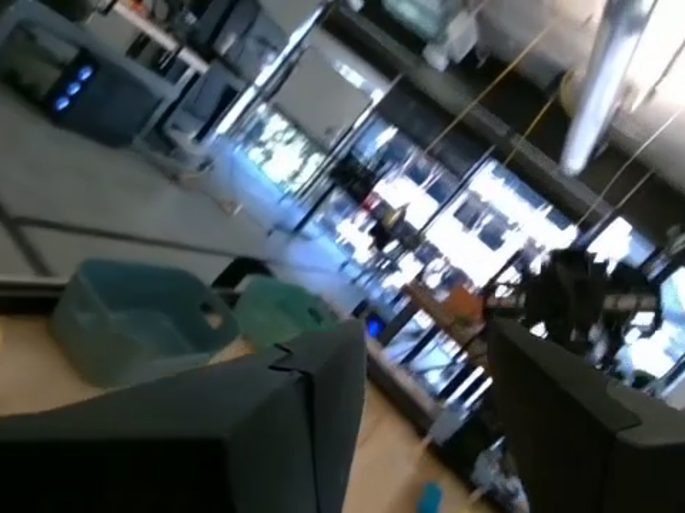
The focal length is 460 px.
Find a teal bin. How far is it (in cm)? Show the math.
Position in the image: (144, 322)
Edges: (55, 336), (215, 296)
Size in pixels = sqrt((215 - 55)^2 + (336 - 296)^2) = 165 px
Real size ≈ 15.7 cm
Depth = focal length * real size / size in pixels = 460 * 15.7 / 165 = 43.8 cm
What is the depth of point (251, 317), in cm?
59.1
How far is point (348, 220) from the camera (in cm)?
462.5
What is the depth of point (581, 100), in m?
3.149
